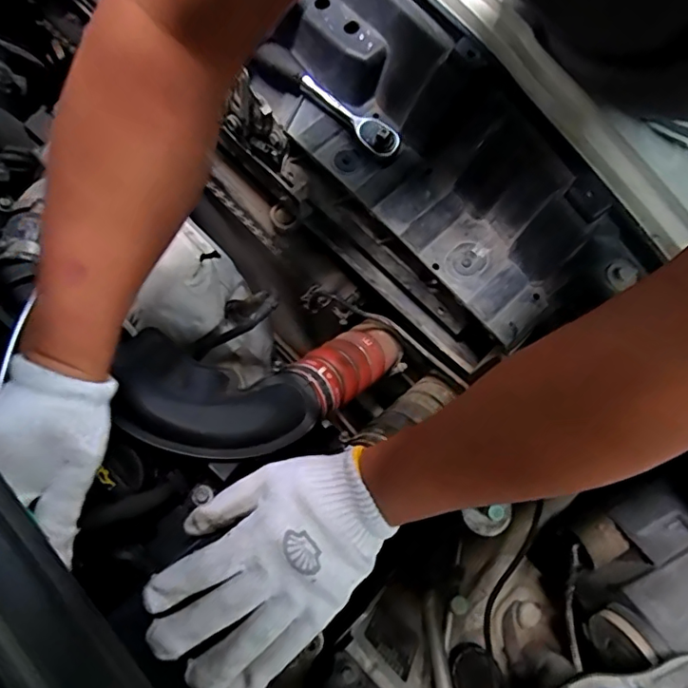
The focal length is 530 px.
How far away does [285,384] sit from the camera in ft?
1.595

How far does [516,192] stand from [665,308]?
24.6 cm

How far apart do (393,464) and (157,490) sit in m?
0.201

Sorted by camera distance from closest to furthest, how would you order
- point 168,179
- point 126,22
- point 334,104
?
point 126,22, point 168,179, point 334,104

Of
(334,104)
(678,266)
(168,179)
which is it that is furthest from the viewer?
(334,104)

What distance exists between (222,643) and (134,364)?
0.228 m

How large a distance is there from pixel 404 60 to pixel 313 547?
0.427 metres

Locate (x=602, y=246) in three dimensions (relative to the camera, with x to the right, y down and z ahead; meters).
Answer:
(0.210, -0.079, 0.434)

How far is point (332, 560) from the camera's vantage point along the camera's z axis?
1.213ft

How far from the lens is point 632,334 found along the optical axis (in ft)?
0.849

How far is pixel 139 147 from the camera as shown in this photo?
30.7 centimetres

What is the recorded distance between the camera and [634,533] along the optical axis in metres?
0.458

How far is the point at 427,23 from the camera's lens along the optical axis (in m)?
0.473

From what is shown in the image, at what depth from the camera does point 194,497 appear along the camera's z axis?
447mm

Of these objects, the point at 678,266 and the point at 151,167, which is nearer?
the point at 678,266

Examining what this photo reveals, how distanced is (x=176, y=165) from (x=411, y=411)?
31.8 cm

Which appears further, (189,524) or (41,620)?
(189,524)

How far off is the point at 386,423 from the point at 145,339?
9.23 inches

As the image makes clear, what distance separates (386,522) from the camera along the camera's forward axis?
0.391 meters

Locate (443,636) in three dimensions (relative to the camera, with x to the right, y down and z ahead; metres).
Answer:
(0.112, 0.330, 0.601)

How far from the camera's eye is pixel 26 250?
470 millimetres

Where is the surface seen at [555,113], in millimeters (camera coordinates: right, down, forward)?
(178, -194, 447)

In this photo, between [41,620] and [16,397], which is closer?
[41,620]
